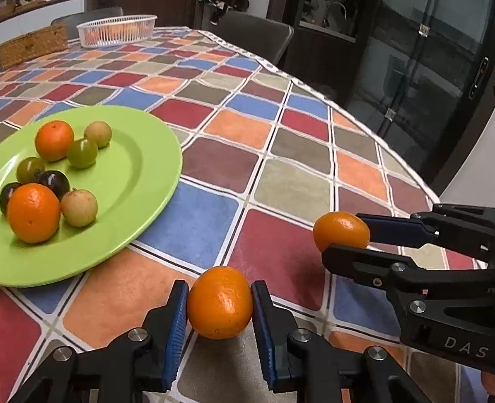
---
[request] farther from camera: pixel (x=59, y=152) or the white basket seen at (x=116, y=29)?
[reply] Of pixel (x=59, y=152) and the white basket seen at (x=116, y=29), the camera is farther from the white basket seen at (x=116, y=29).
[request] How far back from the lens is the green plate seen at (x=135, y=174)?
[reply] From the viewpoint of this photo, the green plate seen at (x=135, y=174) is 7.5 inches away.
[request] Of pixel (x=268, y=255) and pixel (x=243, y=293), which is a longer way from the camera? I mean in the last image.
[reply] Between pixel (x=268, y=255) and pixel (x=243, y=293), the object deeper in the scene is pixel (x=268, y=255).
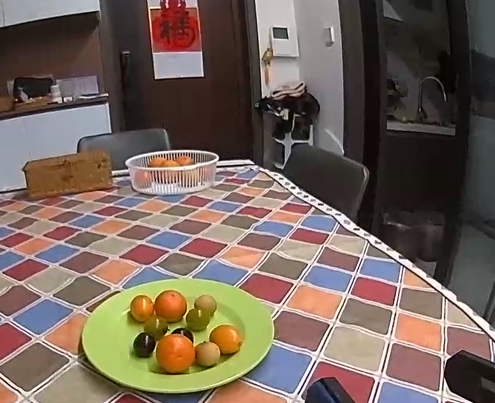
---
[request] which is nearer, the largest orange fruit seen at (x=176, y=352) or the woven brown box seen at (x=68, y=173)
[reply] Depth-wise, of the largest orange fruit seen at (x=176, y=352) and the woven brown box seen at (x=68, y=173), the nearer is the largest orange fruit.
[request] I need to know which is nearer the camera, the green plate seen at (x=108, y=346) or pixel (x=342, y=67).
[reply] Looking at the green plate seen at (x=108, y=346) and pixel (x=342, y=67), what sits nearer the lens is the green plate seen at (x=108, y=346).
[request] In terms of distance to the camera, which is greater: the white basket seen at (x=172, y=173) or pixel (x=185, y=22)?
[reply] Depth comparison of the white basket seen at (x=172, y=173) and pixel (x=185, y=22): the farther is pixel (x=185, y=22).
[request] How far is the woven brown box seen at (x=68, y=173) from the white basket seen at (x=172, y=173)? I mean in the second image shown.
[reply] As the crow flies, the woven brown box seen at (x=68, y=173) to the white basket seen at (x=172, y=173) is 12.3 inches.
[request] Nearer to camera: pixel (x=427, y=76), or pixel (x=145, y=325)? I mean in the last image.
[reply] Of pixel (x=427, y=76) and pixel (x=145, y=325), the one in front from the camera's view is pixel (x=145, y=325).
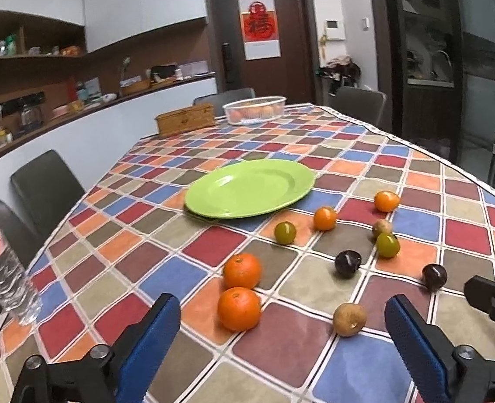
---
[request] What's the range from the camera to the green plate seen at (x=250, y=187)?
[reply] The camera is separated from the green plate seen at (x=250, y=187) by 18.7 inches.
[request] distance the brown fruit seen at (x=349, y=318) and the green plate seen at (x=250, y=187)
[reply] distance from the brown fruit seen at (x=349, y=318) to the green plate seen at (x=250, y=187) is roughly 12.7 inches
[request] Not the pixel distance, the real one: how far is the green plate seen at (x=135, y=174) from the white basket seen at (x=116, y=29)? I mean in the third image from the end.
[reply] In the real scene, the green plate seen at (x=135, y=174) and the white basket seen at (x=116, y=29) are separated by 26.0 inches, point to point.
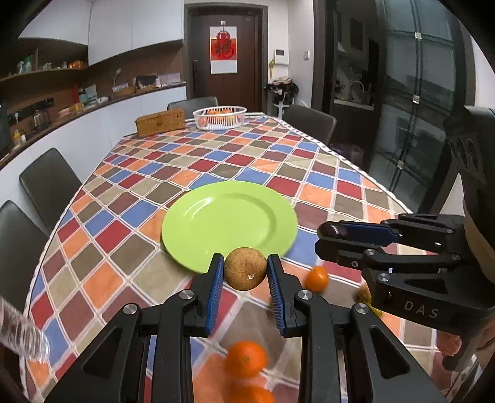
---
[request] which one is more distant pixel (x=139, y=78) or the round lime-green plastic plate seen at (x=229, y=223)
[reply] Checking pixel (x=139, y=78) against the round lime-green plastic plate seen at (x=229, y=223), the farther from the camera turns out to be pixel (x=139, y=78).
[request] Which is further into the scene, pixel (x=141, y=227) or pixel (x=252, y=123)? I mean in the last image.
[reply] Given pixel (x=141, y=227) and pixel (x=252, y=123), the farther one from the lens is pixel (x=252, y=123).
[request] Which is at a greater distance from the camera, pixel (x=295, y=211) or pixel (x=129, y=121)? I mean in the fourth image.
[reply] Checking pixel (x=295, y=211) against pixel (x=129, y=121), the farther from the camera turns out to be pixel (x=129, y=121).
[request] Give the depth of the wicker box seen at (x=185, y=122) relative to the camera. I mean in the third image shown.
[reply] The wicker box seen at (x=185, y=122) appears at a camera distance of 43.1 inches.
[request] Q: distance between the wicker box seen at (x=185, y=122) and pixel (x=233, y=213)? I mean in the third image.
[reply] The 3D distance between the wicker box seen at (x=185, y=122) and pixel (x=233, y=213) comes to 33.1 inches.
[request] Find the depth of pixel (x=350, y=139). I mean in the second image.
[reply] From where the picture was taken, pixel (x=350, y=139) is about 84.3 inches away.
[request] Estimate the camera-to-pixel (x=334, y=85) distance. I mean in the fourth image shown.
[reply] Pixel (x=334, y=85) appears at a camera distance of 59.1 inches.
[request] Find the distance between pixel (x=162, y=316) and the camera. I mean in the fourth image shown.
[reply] The range from the camera to pixel (x=162, y=316) is 2.5 inches.
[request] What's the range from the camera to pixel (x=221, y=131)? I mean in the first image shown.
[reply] The depth of pixel (x=221, y=131) is 10.8 inches.
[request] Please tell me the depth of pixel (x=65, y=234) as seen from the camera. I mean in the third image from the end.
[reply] Along the camera's viewing axis, pixel (x=65, y=234) is 29.4 inches out.
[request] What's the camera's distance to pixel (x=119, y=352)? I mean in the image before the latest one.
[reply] Pixel (x=119, y=352) has a depth from the camera of 2.8 inches.
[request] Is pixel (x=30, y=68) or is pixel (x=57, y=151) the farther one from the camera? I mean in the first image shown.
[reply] Of pixel (x=30, y=68) and pixel (x=57, y=151), the one farther from the camera is pixel (x=30, y=68).
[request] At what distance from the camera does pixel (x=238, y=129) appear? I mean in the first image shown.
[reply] Pixel (x=238, y=129) is at a depth of 11.2 inches.
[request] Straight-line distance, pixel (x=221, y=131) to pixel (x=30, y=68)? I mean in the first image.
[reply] Straight-line distance, pixel (x=221, y=131) to pixel (x=30, y=68): 24.9 inches.
